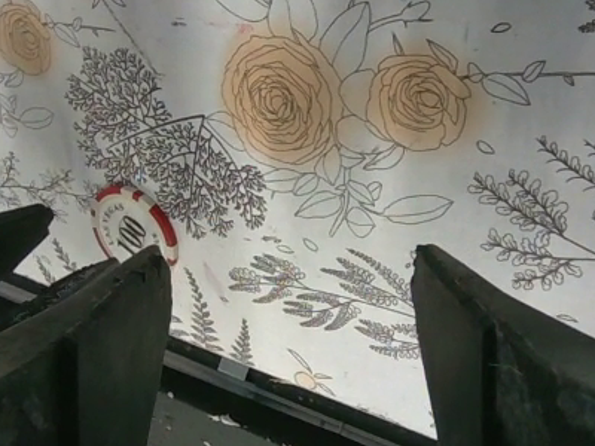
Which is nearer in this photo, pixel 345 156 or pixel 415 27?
pixel 415 27

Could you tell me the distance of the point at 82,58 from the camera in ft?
0.705

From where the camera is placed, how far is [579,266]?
6.36 inches

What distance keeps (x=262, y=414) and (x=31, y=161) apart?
0.448ft

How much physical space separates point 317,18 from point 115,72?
80 mm

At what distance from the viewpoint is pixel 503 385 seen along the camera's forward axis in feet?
0.279

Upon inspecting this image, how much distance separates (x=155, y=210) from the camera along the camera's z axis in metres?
0.232

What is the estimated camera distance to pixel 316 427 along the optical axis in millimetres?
249

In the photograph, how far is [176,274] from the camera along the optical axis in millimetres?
243

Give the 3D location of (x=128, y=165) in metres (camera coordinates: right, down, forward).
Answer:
(-0.060, -0.021, 0.228)

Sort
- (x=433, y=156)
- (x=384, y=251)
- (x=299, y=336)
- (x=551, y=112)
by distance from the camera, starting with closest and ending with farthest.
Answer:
(x=551, y=112)
(x=433, y=156)
(x=384, y=251)
(x=299, y=336)

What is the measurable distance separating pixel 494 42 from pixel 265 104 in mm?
68

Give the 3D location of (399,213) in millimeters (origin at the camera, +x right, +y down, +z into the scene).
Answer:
(28, -3, 181)

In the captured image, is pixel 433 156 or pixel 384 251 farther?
pixel 384 251

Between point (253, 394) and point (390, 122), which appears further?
point (253, 394)

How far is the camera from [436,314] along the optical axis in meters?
0.124

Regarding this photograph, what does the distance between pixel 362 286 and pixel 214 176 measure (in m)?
0.059

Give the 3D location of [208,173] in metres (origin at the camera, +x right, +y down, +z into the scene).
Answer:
(-0.029, -0.017, 0.210)

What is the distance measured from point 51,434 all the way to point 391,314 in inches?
5.28

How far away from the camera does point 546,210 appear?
15.9 centimetres

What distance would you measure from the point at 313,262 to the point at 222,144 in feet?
0.154

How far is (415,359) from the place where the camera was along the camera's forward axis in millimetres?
203

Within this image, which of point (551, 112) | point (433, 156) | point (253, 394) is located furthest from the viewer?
point (253, 394)
